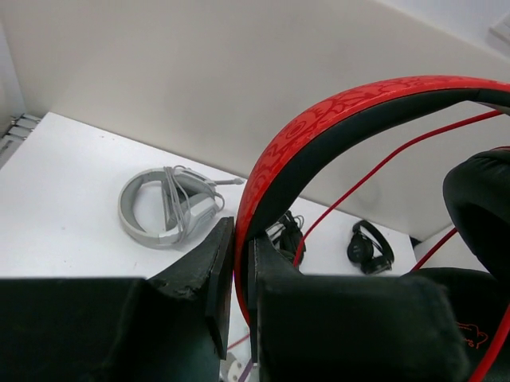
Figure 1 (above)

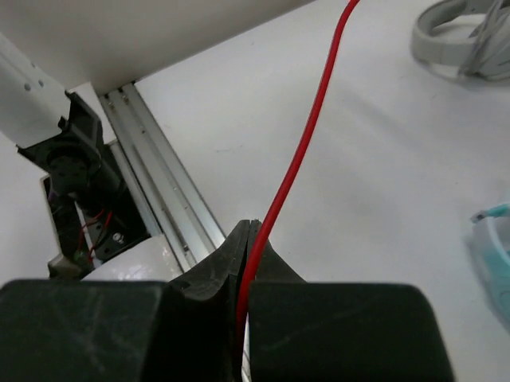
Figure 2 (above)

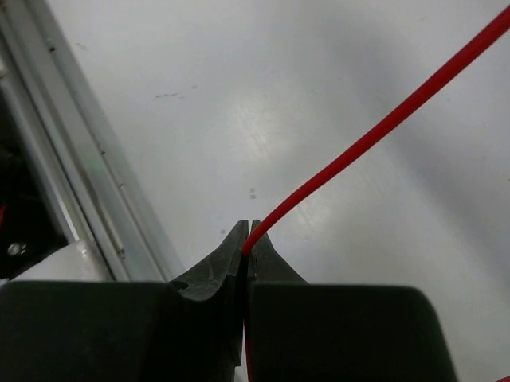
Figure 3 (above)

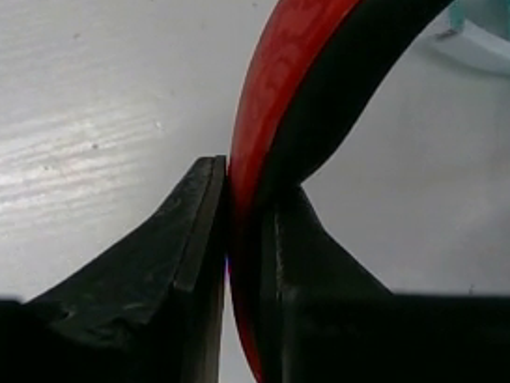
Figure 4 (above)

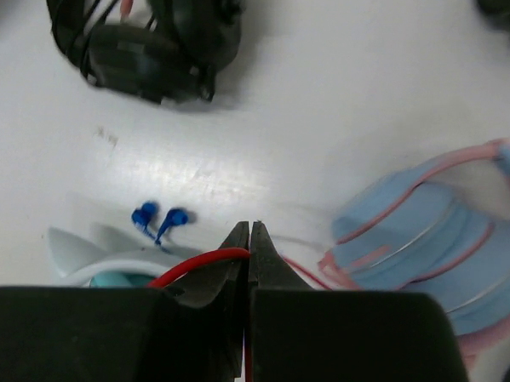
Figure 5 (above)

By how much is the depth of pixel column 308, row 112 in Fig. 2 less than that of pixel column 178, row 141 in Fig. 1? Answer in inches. 11.4 inches
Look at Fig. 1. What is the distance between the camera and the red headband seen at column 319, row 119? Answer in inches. 4.2 inches
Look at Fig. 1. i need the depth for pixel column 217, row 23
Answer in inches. 21.7 inches
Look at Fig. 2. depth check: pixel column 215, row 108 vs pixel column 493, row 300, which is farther Pixel column 215, row 108
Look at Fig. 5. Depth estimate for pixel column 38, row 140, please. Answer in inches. 12.4 inches
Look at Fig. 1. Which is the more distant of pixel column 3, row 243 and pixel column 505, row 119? Pixel column 505, row 119
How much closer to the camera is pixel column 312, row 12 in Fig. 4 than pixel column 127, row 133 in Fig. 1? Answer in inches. 26.0 inches
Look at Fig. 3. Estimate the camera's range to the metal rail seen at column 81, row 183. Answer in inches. 11.8 inches
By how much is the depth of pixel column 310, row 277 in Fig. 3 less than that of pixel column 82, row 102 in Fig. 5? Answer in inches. 2.4 inches
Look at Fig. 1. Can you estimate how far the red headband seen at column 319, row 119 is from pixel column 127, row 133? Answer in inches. 29.9 inches
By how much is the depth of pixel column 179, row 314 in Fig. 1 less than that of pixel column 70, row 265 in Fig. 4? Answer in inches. 10.4 inches
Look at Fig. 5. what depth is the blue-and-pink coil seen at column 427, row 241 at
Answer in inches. 7.4 inches
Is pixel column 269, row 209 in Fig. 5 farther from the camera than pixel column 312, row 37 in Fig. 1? No
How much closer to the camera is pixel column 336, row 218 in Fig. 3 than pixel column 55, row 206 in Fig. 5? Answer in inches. 2.5 inches
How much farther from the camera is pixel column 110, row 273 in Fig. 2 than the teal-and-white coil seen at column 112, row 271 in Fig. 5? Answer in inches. 5.2 inches
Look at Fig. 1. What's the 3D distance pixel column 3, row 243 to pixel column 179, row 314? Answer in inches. 25.7 inches
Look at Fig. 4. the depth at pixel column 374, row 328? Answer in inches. 1.5 inches
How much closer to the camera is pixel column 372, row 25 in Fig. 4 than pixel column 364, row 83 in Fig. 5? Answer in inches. 6.1 inches
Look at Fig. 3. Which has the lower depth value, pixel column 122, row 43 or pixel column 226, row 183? Pixel column 226, row 183
